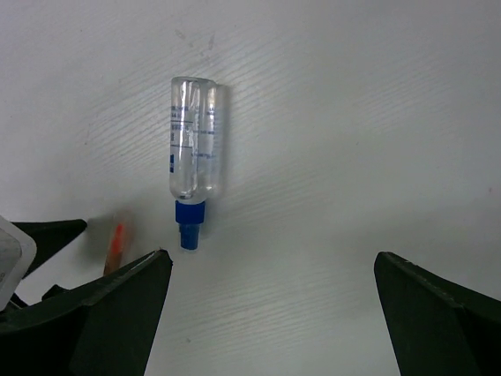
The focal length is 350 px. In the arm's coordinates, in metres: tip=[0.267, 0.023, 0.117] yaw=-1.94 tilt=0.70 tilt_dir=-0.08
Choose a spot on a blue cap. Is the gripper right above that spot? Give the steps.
Blue cap: pixel (190, 214)
Spot straight below the gripper: (310, 208)
Error right in the picture ≈ -0.087 m
Error up in the picture ≈ -0.003 m
Picture right, in the arm's axes = (cos(yaw), sin(yaw)) = (cos(-1.94), sin(-1.94)) = (-0.361, -0.933)
Picture up, in the arm's axes = (-sin(yaw), cos(yaw)) = (0.933, -0.361)
Move = error right · picture right + error up · picture up = -0.087 · (-0.361, -0.933) + (-0.003) · (0.933, -0.361) = (0.029, 0.082) m
New position = tip + move = (0.267, 0.023) + (0.029, 0.082) = (0.296, 0.105) m
Length of the move = √(0.029² + 0.082²) = 0.087 m
Lined up (within 0.02 m)? 0.087 ≥ 0.02, so no
